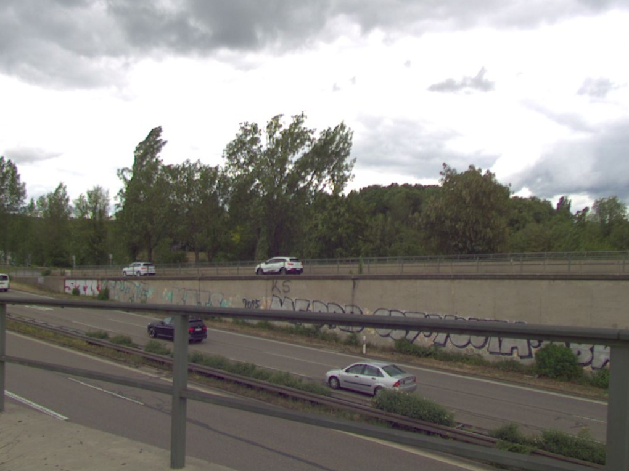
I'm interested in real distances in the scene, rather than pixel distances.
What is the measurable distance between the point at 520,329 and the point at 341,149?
117 ft

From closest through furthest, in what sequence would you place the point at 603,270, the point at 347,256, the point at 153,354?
the point at 153,354 → the point at 603,270 → the point at 347,256

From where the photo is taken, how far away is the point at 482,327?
116 feet

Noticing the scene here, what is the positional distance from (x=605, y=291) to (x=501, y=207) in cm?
1407

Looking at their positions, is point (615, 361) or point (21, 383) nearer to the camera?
point (21, 383)

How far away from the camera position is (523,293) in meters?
33.9

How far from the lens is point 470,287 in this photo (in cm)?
3602

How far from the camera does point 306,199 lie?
208 feet

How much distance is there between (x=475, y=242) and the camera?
4652 centimetres

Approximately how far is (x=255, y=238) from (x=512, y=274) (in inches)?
1505

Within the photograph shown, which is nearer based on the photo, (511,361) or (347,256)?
(511,361)

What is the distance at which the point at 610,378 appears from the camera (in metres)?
30.7

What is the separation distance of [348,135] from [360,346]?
30.8m

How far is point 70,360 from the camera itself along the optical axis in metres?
32.6

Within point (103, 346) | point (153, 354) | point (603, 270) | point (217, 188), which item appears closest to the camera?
point (153, 354)

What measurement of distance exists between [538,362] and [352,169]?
40.7 metres

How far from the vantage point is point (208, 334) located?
37426 mm

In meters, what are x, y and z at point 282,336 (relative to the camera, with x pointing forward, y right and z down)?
(43.86, -2.37, 7.05)

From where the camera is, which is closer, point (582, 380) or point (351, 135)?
point (582, 380)

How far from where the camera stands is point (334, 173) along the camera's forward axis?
236ft

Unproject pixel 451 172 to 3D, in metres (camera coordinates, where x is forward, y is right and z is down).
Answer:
(47.52, 10.34, -4.65)

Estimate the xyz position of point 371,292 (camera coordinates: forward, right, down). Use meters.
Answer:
(40.20, 3.67, 3.61)

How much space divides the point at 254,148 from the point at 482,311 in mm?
38498
